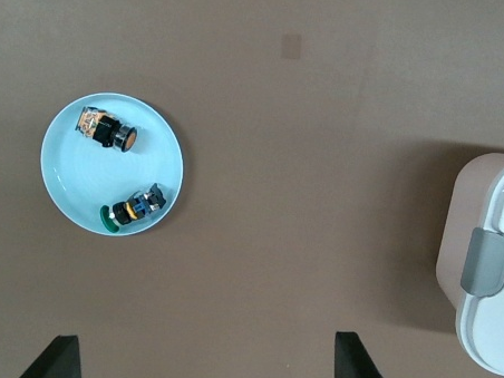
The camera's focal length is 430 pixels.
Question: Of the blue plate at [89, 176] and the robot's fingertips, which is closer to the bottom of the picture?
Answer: The robot's fingertips.

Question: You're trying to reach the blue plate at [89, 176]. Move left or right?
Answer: Left.

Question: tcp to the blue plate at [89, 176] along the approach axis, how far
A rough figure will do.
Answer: ~41 cm.

